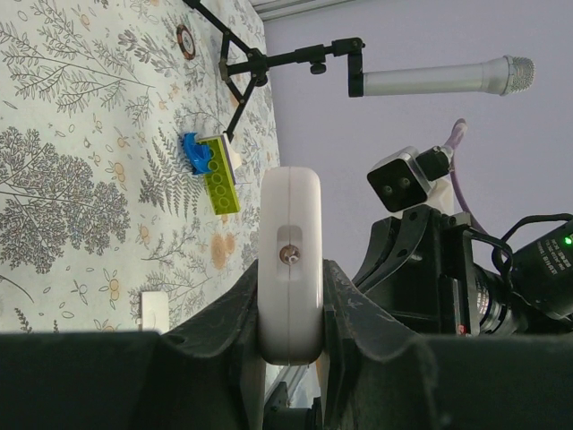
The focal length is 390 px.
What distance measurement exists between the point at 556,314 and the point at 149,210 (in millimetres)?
344

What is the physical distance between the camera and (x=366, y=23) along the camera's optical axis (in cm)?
82.6

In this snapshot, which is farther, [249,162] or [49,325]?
[249,162]

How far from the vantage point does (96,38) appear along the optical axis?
0.318m

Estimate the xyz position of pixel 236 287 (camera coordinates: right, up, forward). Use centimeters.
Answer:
(-1.5, -2.1, 11.5)

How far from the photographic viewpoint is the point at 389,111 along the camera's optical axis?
820mm

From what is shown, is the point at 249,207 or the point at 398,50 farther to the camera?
the point at 398,50

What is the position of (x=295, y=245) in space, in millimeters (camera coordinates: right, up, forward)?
(2, -8, 99)

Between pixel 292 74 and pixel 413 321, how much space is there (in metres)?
0.747

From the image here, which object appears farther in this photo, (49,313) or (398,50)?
(398,50)

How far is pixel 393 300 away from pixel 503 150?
67.7 cm

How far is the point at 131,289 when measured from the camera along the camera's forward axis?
32.2cm

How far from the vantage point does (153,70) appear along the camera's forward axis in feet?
1.301

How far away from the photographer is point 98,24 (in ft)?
1.060

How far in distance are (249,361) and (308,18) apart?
0.903 meters

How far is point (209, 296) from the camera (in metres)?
0.454

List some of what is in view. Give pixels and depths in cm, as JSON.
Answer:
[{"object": "blue disc", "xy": [197, 153], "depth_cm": 44.0}]

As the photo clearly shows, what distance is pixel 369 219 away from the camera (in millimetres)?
835
